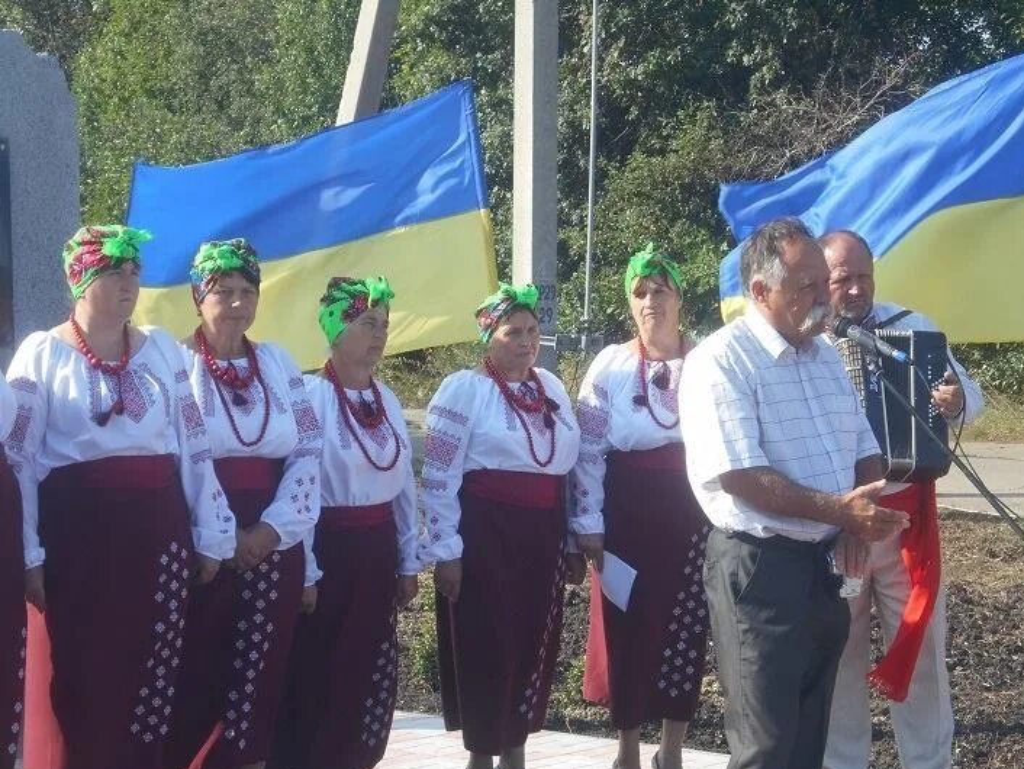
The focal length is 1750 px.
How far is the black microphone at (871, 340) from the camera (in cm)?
477.0
